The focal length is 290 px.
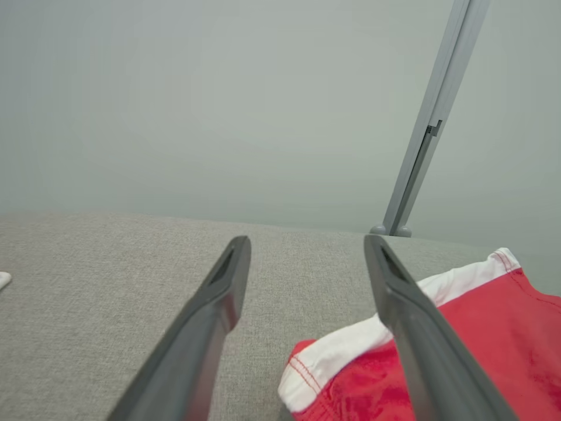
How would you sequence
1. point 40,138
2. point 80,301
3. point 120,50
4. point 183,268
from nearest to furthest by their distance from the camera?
point 80,301 < point 183,268 < point 120,50 < point 40,138

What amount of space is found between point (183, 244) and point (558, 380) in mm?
332

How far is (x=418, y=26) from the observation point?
50.3 centimetres

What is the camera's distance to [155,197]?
2.173 feet

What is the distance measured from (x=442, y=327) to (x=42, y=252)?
34.5cm

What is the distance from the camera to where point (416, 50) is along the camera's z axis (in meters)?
0.52

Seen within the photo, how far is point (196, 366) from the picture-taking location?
6.3 cm

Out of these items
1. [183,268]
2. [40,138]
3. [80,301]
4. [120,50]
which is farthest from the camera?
[40,138]

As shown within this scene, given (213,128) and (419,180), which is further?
(419,180)

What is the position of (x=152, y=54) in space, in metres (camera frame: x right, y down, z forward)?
(-0.222, -0.273, 0.537)

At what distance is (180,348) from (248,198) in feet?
1.97

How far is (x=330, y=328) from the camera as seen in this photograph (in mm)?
220

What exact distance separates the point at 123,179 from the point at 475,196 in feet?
2.66

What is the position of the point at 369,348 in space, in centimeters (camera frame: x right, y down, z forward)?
(4.9, 7.7, 15.1)

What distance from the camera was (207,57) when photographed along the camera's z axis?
0.54m

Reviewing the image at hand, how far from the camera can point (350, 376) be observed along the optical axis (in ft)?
0.47

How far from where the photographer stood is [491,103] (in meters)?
0.56

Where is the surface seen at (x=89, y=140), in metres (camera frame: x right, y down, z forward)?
(-0.372, -0.138, 0.606)

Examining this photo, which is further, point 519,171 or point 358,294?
point 519,171

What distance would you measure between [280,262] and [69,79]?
539 millimetres

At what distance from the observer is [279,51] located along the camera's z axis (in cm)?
52.9

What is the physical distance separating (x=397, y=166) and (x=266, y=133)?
29.4cm

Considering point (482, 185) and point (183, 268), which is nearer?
point (183, 268)
